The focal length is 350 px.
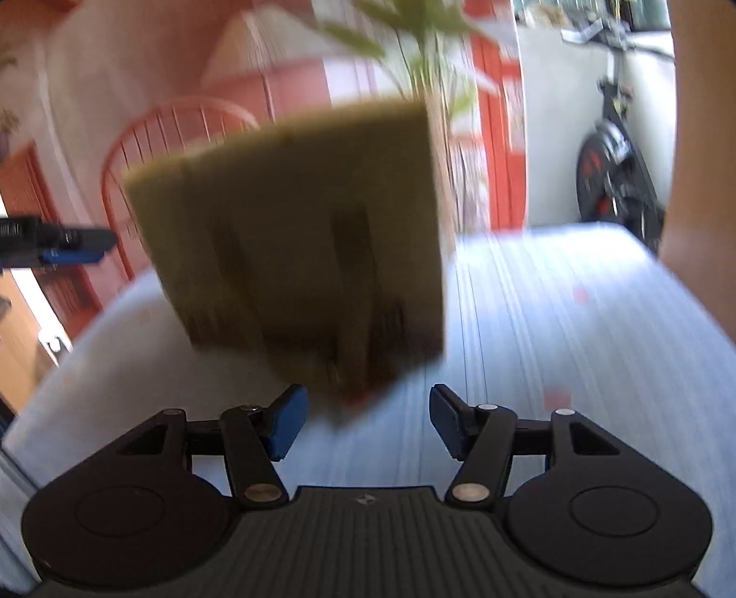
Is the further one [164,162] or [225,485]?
[164,162]

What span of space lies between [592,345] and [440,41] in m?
0.565

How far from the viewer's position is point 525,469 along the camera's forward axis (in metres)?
0.192

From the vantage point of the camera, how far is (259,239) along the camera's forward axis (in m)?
0.270

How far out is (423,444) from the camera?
0.799 feet

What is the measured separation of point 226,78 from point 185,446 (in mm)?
645

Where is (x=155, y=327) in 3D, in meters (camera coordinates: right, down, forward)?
(-0.312, 0.040, 0.451)

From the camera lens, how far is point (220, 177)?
0.241 m

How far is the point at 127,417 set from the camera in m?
0.307

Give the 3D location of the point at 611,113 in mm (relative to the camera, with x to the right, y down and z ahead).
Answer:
(865, -663, 904)

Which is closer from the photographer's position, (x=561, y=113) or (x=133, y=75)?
(x=133, y=75)

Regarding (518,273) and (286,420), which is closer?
(286,420)

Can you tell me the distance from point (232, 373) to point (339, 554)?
1.107ft

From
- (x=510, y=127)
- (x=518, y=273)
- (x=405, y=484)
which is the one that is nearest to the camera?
(x=405, y=484)

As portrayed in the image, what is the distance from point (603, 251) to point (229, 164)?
47.2 centimetres

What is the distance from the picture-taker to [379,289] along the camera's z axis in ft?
0.902

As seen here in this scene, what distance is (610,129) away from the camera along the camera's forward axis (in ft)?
3.054

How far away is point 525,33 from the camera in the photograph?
1113 mm

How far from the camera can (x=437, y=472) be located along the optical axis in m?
0.222

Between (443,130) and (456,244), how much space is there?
0.857 ft

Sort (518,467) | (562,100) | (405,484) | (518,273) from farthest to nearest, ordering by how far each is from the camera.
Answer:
(562,100) → (518,273) → (405,484) → (518,467)

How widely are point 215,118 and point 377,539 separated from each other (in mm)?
677

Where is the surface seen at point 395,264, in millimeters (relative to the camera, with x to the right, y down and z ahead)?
(20, -25, 261)
